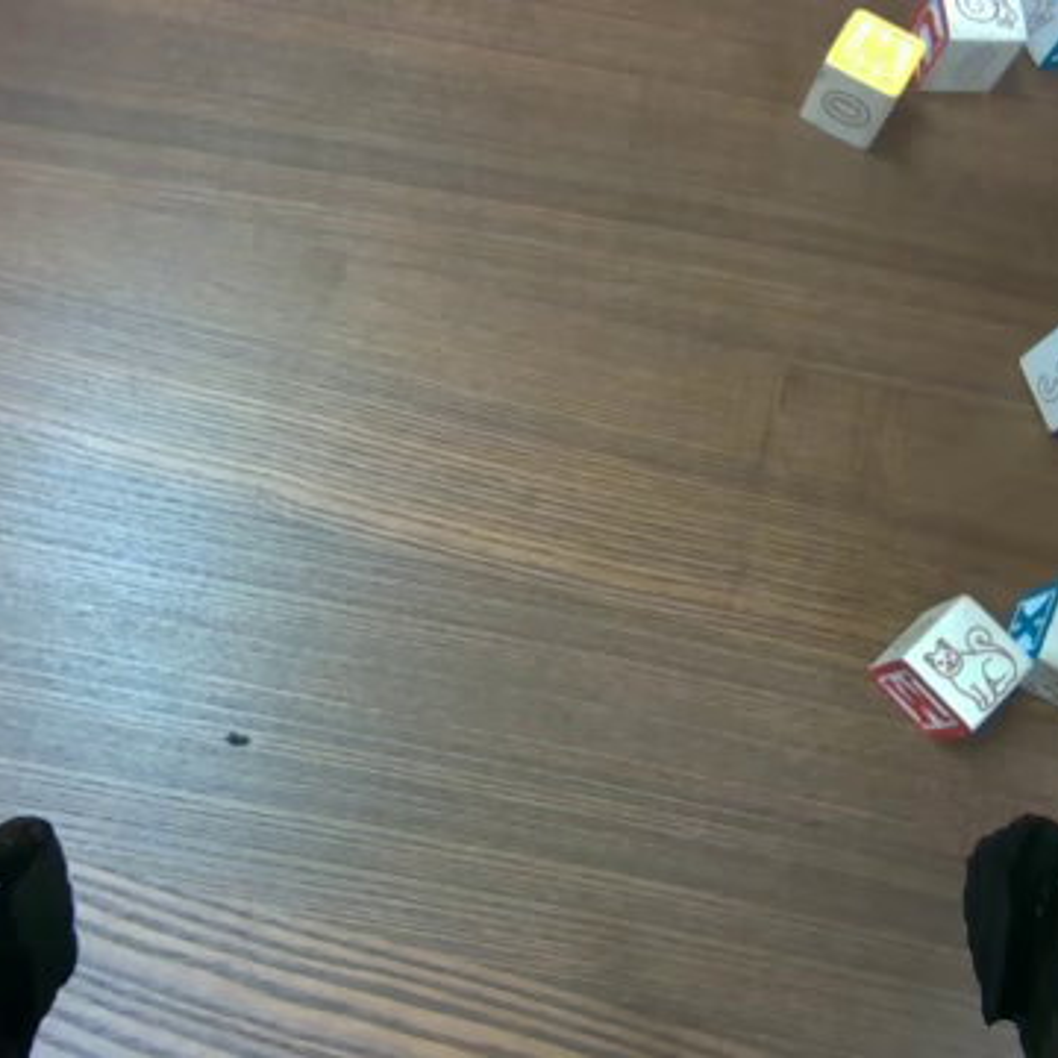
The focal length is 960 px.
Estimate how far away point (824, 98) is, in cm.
35.9
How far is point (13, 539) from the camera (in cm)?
31.3
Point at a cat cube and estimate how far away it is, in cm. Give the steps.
Position in the image: (877, 54)
Edges: (828, 62), (899, 97)
Span in the image = sqrt((899 - 828)**2 + (97 - 62)**2) = 79 px
Real span ~ 2.9 cm
Distance = focal length * real span / span in the image = 960 * 2.9 / 79 = 35.2 cm
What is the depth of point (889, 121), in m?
0.375
